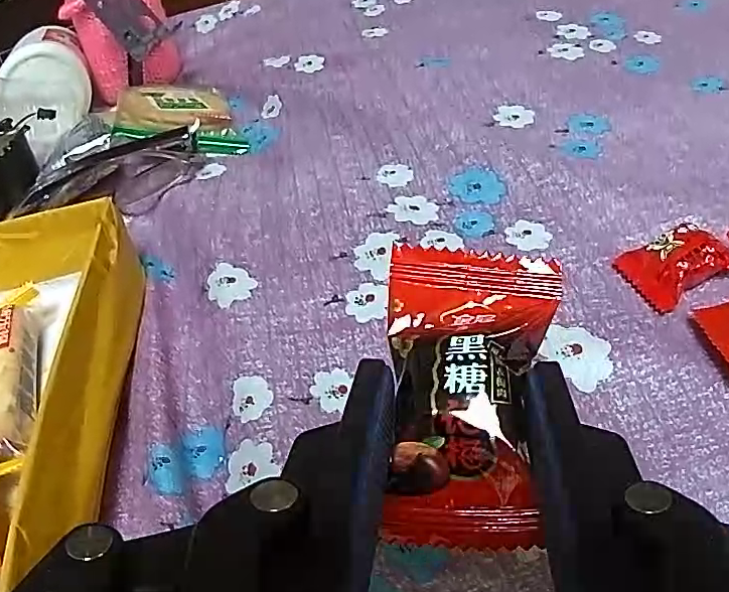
Input: From this vantage point, how far off is the spot at pixel (144, 50)?
A) 74.9 cm
B) 140.0 cm
C) 40.0 cm
D) 261.8 cm
Output: C
Input: Tell me the distance from the camera to the spot at pixel (71, 490).
A) 11.1 cm
B) 7.3 cm
C) 16.7 cm
Output: C
Input: How far back is the spot at pixel (356, 38) relative to the spot at pixel (615, 143), as seen by the camera?
A) 27.1 cm
B) 10.7 cm
C) 17.1 cm
Output: C
Input: Is the spot at pixel (217, 329) nearer to the camera than the spot at pixel (248, 41), or the other way round?
A) the spot at pixel (217, 329)
B) the spot at pixel (248, 41)
Output: A
Input: How far does the spot at pixel (356, 38) sit from the spot at pixel (615, 143)?
A) 112.0 cm
B) 52.7 cm
C) 24.8 cm
D) 238.1 cm
Output: C
